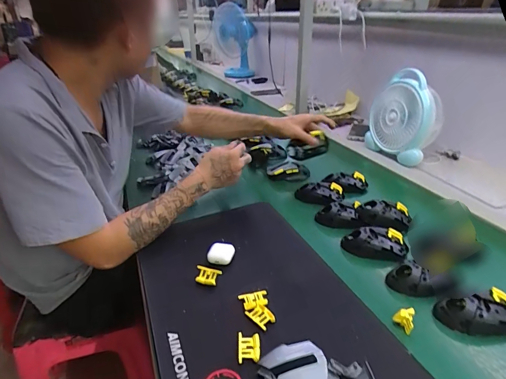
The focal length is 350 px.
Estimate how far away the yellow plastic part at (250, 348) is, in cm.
45.7
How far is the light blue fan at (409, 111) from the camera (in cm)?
105.9
